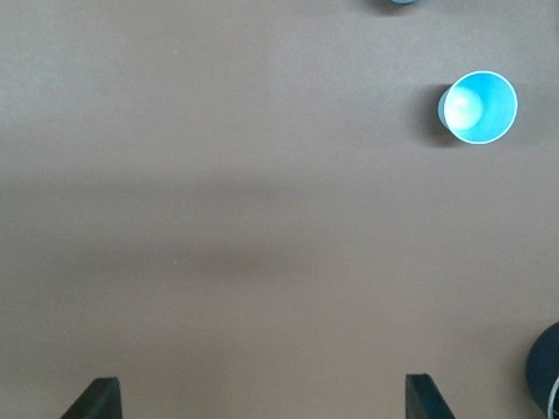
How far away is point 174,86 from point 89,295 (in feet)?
1.046

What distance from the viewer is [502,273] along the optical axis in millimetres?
619

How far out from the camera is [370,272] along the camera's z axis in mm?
640

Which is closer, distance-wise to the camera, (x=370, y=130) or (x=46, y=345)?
(x=370, y=130)

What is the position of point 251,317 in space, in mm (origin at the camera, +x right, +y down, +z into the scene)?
(-37, 149, 672)

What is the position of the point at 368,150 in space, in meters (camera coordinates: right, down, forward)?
(0.113, -0.075, 0.611)

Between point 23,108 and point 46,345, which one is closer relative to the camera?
point 23,108

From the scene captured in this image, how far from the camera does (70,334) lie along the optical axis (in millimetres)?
711

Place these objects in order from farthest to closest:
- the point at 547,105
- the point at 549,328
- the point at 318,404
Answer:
the point at 318,404 → the point at 549,328 → the point at 547,105

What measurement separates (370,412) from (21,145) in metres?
0.607

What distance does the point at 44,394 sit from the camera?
73.6 cm

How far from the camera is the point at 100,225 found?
0.673 m

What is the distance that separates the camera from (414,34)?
1.897 ft

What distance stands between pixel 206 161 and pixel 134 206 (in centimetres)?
12.0

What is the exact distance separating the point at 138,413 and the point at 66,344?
146mm

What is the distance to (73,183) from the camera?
2.186 feet

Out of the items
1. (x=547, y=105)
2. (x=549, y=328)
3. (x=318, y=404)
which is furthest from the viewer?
(x=318, y=404)

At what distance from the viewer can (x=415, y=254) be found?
0.628 metres

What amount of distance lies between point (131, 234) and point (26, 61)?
10.40 inches

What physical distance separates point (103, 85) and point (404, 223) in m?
0.431

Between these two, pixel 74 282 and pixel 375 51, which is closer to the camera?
pixel 375 51

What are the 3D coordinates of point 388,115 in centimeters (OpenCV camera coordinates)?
(13.6, -11.7, 60.0)

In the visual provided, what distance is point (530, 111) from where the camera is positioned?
22.76 inches
